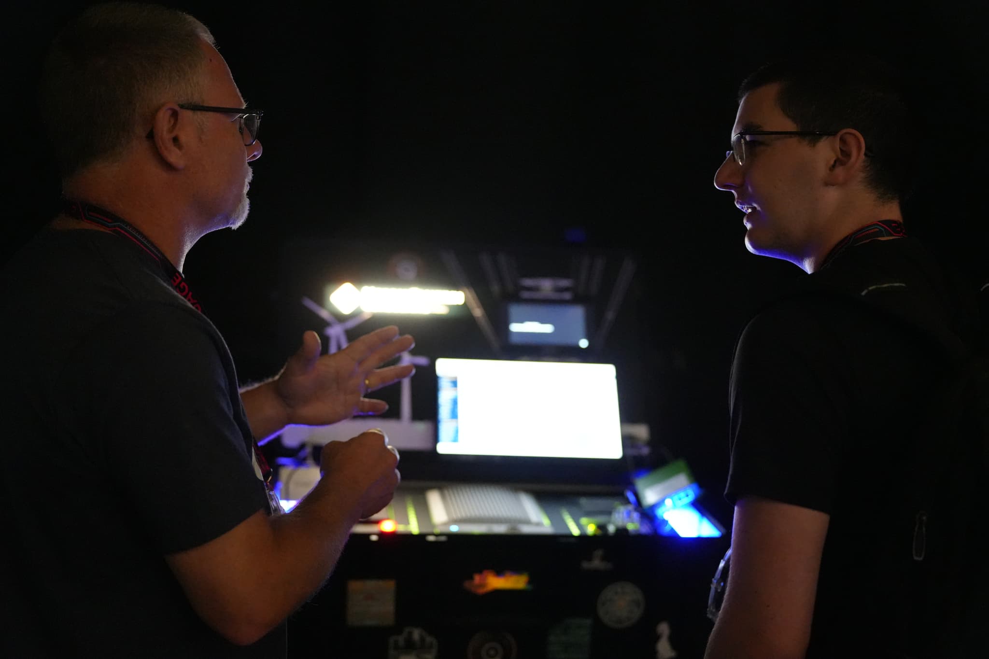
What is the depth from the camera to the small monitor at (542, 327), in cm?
241.0
